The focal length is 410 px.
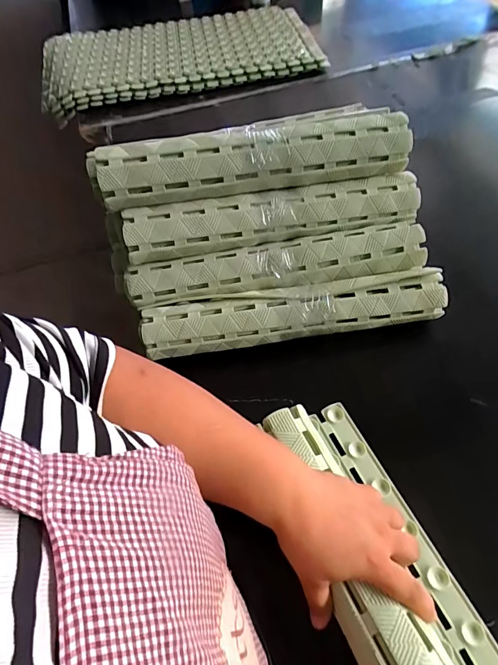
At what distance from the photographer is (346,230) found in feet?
1.816

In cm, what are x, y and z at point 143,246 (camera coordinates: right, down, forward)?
(-13.4, -10.9, 51.3)

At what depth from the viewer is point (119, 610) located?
0.567 feet

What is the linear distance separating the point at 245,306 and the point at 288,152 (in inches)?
7.72

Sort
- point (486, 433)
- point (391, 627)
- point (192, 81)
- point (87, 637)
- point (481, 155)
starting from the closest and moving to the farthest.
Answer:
1. point (87, 637)
2. point (391, 627)
3. point (486, 433)
4. point (481, 155)
5. point (192, 81)

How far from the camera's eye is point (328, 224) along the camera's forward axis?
54.6cm

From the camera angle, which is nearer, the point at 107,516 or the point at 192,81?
the point at 107,516

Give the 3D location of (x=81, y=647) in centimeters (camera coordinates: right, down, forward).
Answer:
(-6.3, 11.8, 15.4)

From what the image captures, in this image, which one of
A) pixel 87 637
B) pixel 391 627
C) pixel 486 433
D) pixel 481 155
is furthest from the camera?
pixel 481 155

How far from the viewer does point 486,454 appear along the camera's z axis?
51.0 centimetres

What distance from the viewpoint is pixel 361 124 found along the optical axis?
0.513 m

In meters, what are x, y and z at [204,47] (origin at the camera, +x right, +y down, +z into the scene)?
(-0.113, -0.727, 1.021)

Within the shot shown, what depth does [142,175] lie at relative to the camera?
18.97 inches

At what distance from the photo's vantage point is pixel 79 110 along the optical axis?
986mm

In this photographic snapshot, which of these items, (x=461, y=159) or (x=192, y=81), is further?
(x=192, y=81)

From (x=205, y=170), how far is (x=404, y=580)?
18.46 inches

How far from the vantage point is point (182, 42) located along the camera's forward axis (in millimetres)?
1027

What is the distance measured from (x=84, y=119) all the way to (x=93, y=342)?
2.825 ft

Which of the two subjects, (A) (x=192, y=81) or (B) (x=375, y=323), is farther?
(A) (x=192, y=81)

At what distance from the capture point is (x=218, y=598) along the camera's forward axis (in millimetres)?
237

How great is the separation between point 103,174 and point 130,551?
425mm

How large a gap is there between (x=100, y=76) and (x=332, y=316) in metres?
0.921

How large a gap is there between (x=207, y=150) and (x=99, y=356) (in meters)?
0.298
